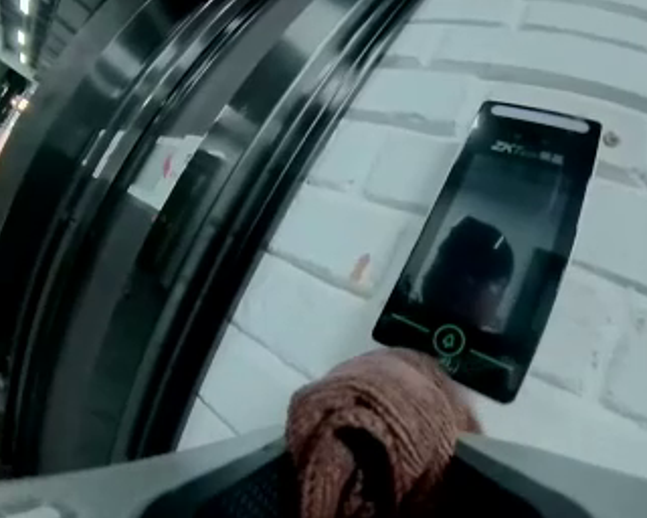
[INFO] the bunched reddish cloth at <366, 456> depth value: 7 cm
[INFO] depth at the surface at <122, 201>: 90 cm
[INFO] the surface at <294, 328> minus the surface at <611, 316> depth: 9 cm
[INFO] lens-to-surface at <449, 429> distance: 8 cm
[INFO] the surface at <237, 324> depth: 22 cm
